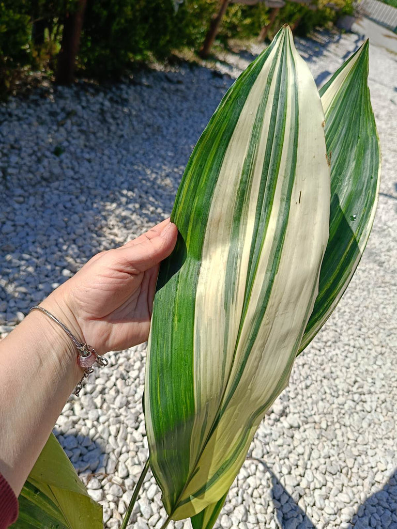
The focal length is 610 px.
Say whether the green and white striped leaf located at 238,279 is located less than 50 inches from the camera that shot this.
(1) Yes
(2) No
1
Checking: how far is the spot at pixel 190,200 from the green and white striped leaf located at 238,279?
(1) 4 inches
(2) 3 inches
(3) 2 inches
2
Can you tell how far the spot at pixel 338,174 is from the camera?
(1) 48 inches
(2) 20 inches
(3) 31 inches
(4) 73 inches
2
